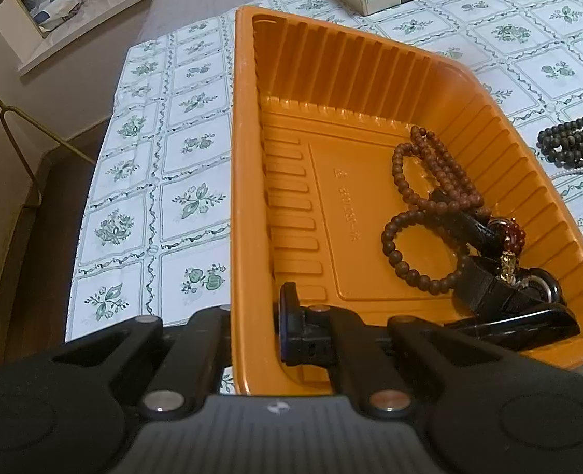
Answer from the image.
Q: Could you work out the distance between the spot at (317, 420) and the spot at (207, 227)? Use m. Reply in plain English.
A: Straight-line distance, the spot at (317, 420) to the spot at (207, 227): 0.279 metres.
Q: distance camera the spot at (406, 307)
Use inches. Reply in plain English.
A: The spot at (406, 307) has a depth from the camera of 7.7 inches.
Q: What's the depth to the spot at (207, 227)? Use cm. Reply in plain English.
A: Relative to the camera, the spot at (207, 227) sits at a depth of 32.2 centimetres.
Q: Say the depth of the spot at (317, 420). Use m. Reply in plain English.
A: From the lens, the spot at (317, 420) is about 0.056 metres away.
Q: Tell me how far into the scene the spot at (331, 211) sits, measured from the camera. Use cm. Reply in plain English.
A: The camera is separated from the spot at (331, 211) by 22.0 centimetres.
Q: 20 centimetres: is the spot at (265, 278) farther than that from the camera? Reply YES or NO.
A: NO.
